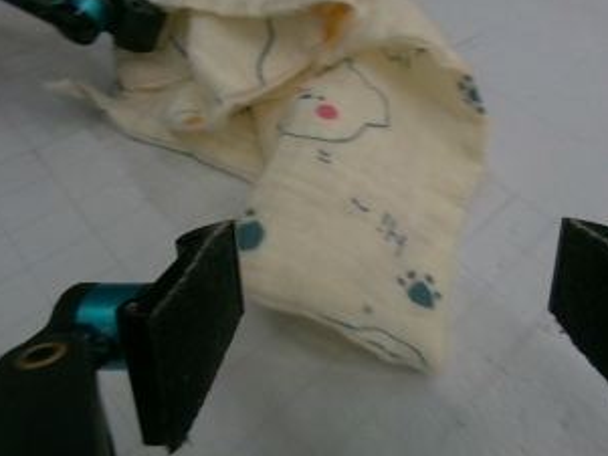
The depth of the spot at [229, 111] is 16.7 cm.
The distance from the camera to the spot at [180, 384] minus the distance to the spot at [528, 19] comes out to -20.9 cm.
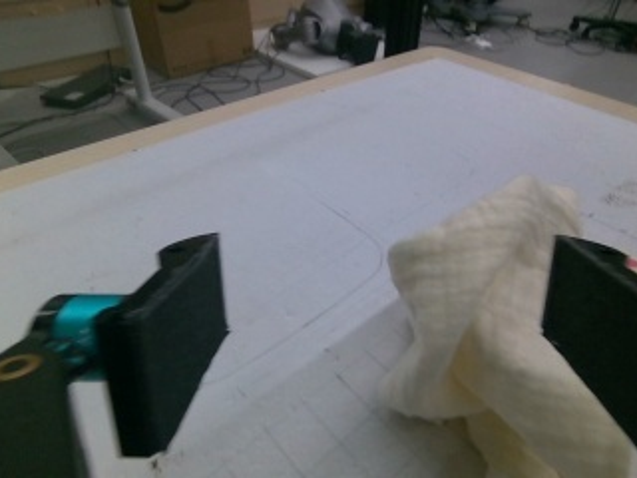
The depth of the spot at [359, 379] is 19.9 cm.
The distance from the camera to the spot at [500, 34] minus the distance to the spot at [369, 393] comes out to 271.2 cm.
